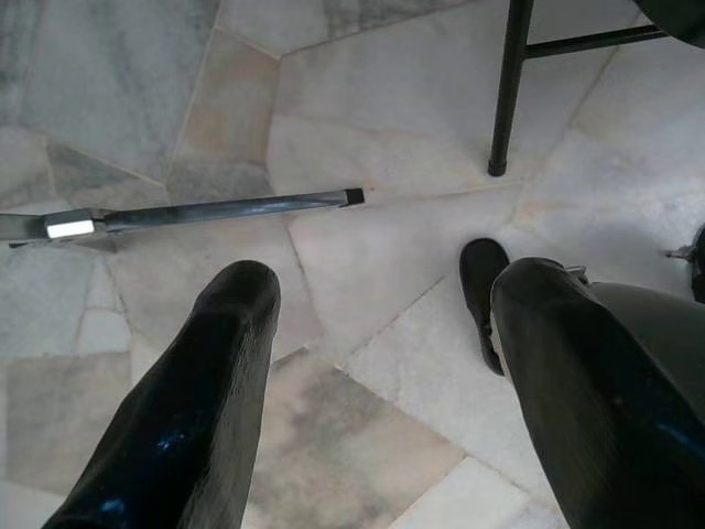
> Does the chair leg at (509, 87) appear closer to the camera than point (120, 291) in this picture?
Yep.
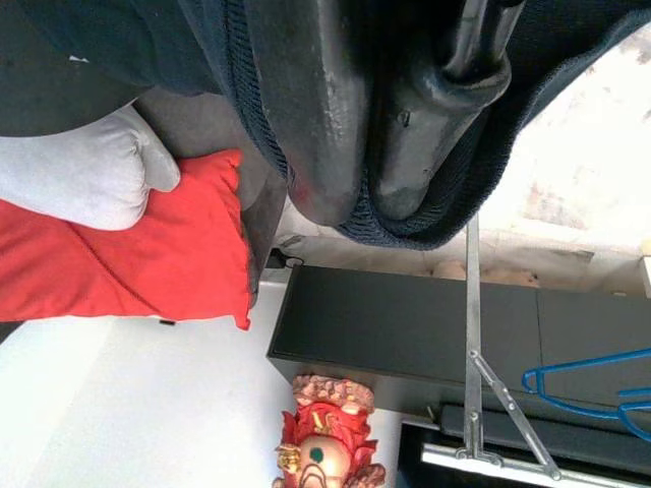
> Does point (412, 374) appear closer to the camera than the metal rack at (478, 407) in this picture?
Nope.
